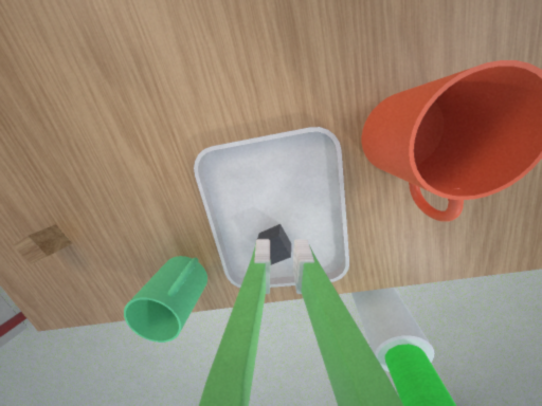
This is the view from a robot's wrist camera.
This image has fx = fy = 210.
To point right at the mug at 459,133, I need to shift 18.6 centimeters to the right and 7.1 centimeters up.
Out of the tray at 274,198 and the mug at 158,289, the TCP is closer to the tray.
Aligning the TCP with point 233,216 requires a shift to the left.
Along the gripper's pointing direction, the block at 41,243 lies ahead of the fingertips by 14.4 centimeters.
In the photo, the block at 41,243 is found to the left of the gripper.
Measured from the fingertips, the block at 276,243 is 11.9 centimeters away.
Point 145,191 lies roughly 24.9 centimeters from the fingertips.
Point 504,247 is located 33.2 centimeters from the end effector's fingertips.
